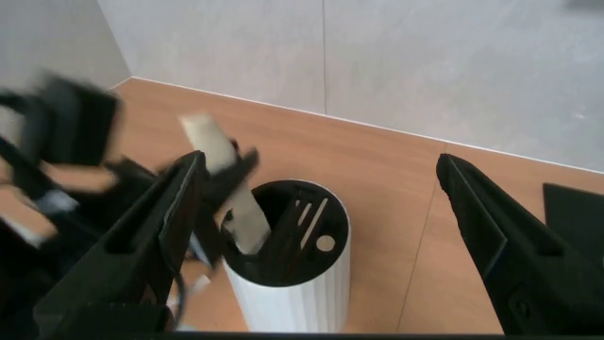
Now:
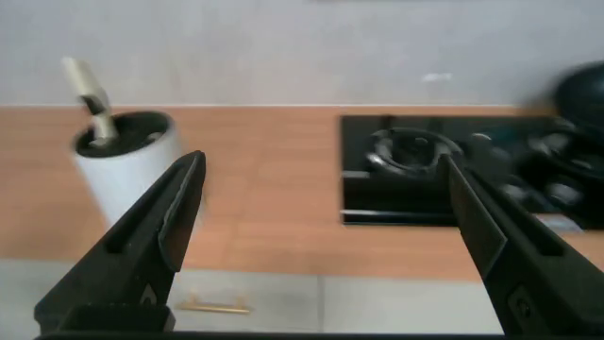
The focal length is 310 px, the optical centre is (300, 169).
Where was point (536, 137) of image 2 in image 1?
out of view
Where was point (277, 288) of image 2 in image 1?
out of view
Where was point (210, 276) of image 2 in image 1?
out of view
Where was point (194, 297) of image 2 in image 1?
out of view
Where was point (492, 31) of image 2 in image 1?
out of view
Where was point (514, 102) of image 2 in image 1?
out of view
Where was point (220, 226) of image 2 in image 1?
out of view
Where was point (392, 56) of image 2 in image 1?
out of view
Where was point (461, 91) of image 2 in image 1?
out of view
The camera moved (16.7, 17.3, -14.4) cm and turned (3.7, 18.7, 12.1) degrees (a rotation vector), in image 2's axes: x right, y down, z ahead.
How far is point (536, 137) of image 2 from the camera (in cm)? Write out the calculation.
In image 1: out of view, so can't triangulate
Depth: about 68.0 cm
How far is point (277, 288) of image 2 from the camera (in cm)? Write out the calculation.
In image 1: out of view, so can't triangulate
Depth: about 52.3 cm
